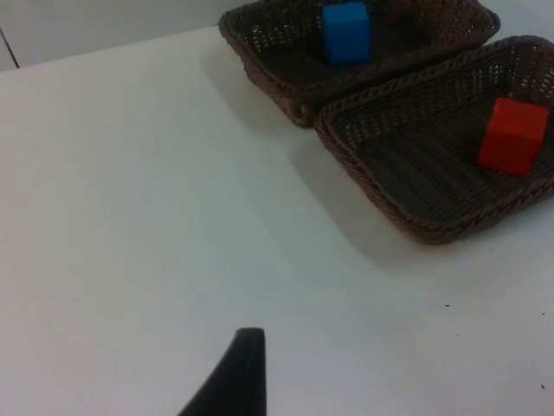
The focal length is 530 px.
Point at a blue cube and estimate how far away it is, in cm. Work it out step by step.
Position in the image: (345, 32)
Edges: (323, 34), (369, 32)
Span in pixels = √((369 − 323)² + (34 − 32)²) = 46 px
Physical span ≈ 5.4 cm
Distance = focal length × physical span ÷ span in pixels = 530 × 5.4 ÷ 46 = 62.2 cm
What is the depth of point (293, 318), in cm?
44.8
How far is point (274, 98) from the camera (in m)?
0.579
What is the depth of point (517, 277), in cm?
46.7
